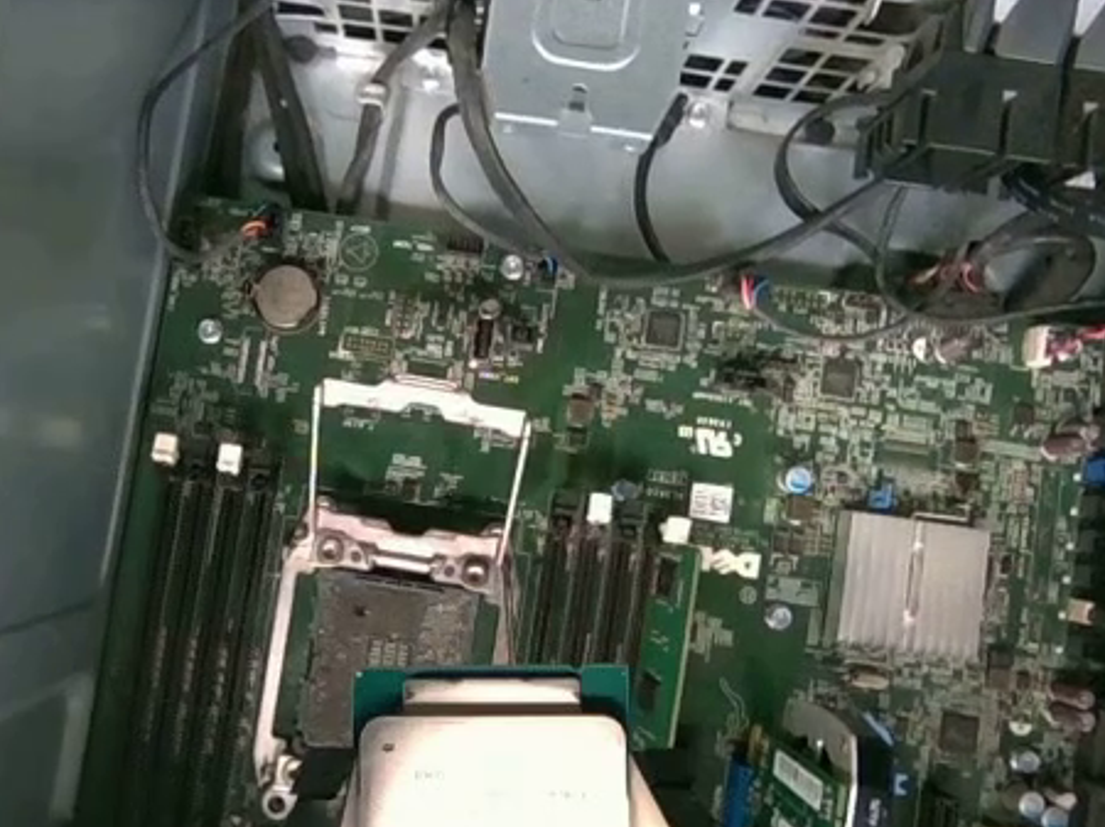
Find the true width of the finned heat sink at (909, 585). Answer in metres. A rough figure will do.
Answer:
0.05 m
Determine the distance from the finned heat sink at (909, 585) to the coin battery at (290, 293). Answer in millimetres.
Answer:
214 mm
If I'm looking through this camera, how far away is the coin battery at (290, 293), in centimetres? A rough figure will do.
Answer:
31 cm
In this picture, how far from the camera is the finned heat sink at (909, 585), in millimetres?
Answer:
300 mm
